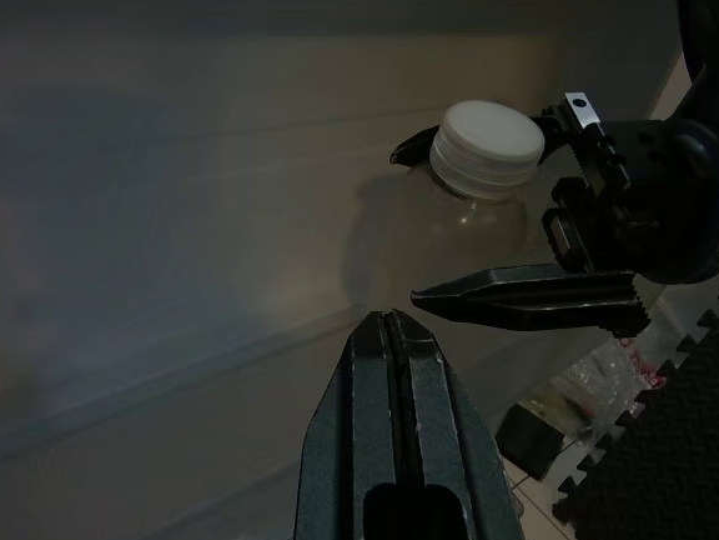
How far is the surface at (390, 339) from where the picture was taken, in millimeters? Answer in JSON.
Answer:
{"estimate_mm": 93}
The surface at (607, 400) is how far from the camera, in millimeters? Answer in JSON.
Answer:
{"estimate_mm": 952}
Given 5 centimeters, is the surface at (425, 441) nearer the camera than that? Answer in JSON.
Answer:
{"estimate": false}
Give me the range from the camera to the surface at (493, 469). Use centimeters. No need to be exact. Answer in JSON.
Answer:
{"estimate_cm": 7}
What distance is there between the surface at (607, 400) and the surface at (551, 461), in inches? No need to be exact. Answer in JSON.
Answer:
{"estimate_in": 6}
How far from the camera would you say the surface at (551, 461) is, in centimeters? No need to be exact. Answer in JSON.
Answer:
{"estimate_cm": 92}
